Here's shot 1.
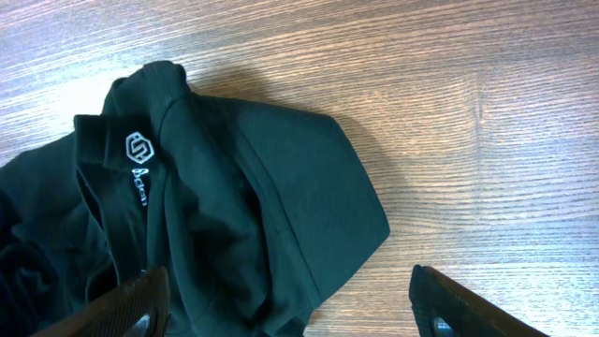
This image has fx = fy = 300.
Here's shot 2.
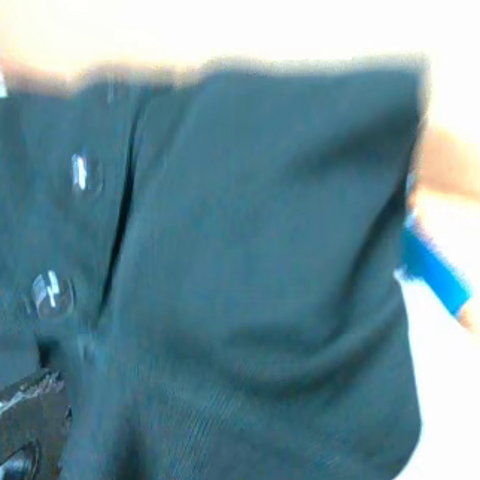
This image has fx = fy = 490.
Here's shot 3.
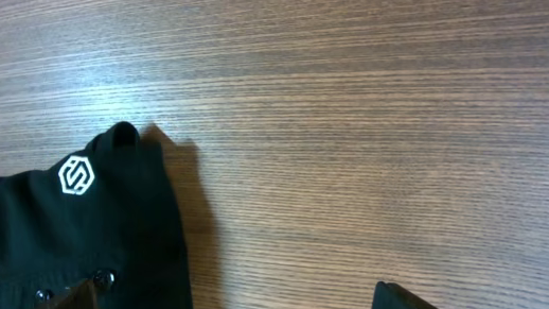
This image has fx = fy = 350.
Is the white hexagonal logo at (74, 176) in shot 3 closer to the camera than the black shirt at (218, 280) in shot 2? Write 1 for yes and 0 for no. 0
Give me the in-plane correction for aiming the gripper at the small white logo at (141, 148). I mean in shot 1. left by 0.10 m, up by 0.00 m
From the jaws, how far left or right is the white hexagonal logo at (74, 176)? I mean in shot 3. left by 0.10 m
